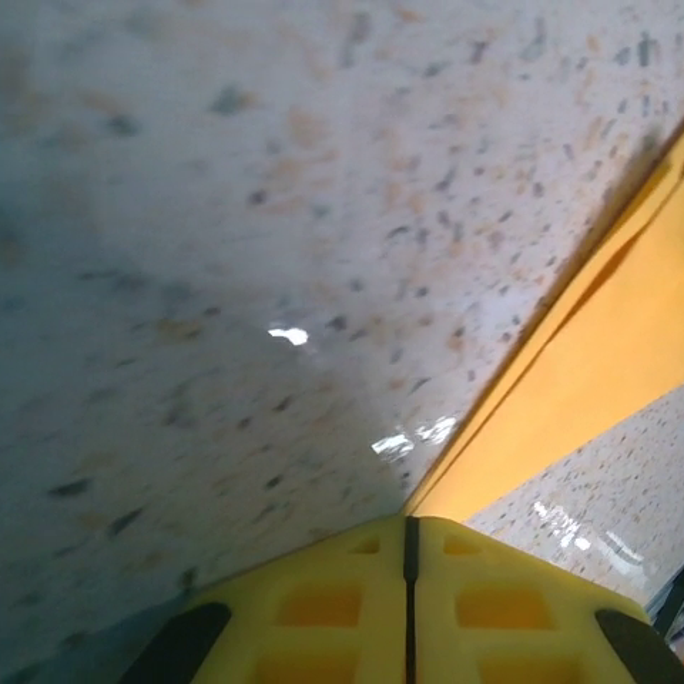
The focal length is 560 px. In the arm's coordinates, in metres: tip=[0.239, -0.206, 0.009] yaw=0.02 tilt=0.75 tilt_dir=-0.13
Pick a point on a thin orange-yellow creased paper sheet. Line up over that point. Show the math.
Thin orange-yellow creased paper sheet: at (633, 327)
Going straight down, the gripper lands at: (400, 535)
Error right in the image: about 0.068 m
Error up in the image: about 0.015 m
Image right, in the arm's axes = (cos(yaw), sin(yaw)) = (cos(0.02), sin(0.02)) = (1.000, 0.020)
Image up, in the arm's axes = (-sin(yaw), cos(yaw)) = (-0.020, 1.000)
Move = error right * image right + error up * image up = 0.068 * (1.000, 0.020) + 0.015 * (-0.020, 1.000) = (0.068, 0.016) m
New position = tip + move = (0.239, -0.206) + (0.068, 0.016) = (0.307, -0.190) m
Length of the move = sqrt(0.068^2 + 0.016^2) = 0.070 m
Already lined up (within 0.02 m)? 0.070 >= 0.02, so no
